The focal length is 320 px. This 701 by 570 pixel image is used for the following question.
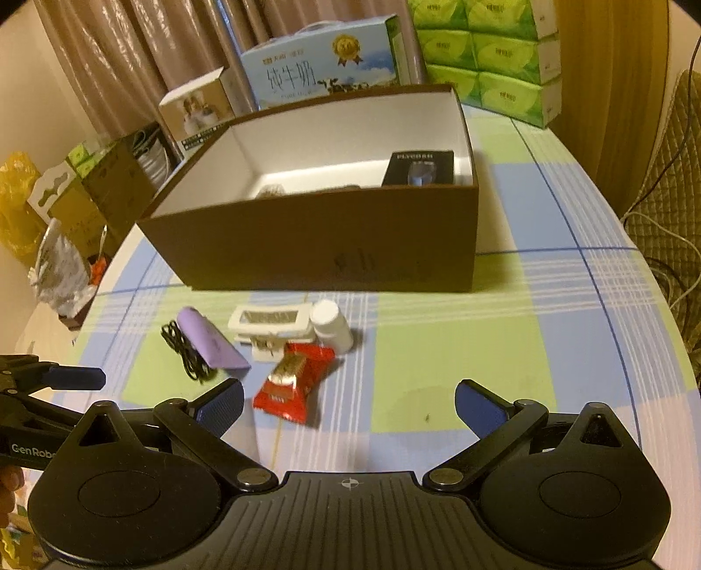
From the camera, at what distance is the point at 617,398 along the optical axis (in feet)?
0.62

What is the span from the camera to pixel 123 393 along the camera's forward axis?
0.31 meters

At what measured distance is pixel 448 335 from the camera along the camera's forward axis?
27.2cm

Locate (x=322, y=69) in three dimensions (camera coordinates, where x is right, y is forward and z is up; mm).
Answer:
(-47, 451, 394)

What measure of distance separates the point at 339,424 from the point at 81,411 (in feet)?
1.16

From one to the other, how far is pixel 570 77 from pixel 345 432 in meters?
0.80

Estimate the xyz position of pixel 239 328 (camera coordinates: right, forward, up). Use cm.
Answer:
(-10.3, 29.5, -2.5)

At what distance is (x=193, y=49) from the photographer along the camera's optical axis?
39.73 inches

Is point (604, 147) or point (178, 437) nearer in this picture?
point (178, 437)

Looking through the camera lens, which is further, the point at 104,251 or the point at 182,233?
the point at 104,251

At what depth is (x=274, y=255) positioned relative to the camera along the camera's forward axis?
0.984 ft

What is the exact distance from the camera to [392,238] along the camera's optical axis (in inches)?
10.01

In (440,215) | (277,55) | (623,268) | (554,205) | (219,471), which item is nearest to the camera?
(219,471)

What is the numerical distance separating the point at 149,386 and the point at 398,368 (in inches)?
10.72

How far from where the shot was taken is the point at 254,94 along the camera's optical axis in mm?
518

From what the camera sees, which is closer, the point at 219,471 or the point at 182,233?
the point at 219,471

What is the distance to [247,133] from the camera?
44.5cm

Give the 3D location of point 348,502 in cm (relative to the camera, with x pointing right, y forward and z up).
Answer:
(0.0, 5.0, -3.5)

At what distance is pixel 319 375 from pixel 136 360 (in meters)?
0.25

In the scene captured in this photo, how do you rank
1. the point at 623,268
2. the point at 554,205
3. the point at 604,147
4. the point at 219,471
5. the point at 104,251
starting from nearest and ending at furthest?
the point at 219,471, the point at 623,268, the point at 554,205, the point at 604,147, the point at 104,251

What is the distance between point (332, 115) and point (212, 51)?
119.1cm

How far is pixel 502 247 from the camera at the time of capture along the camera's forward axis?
0.31m

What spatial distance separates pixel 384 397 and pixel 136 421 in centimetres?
20.3
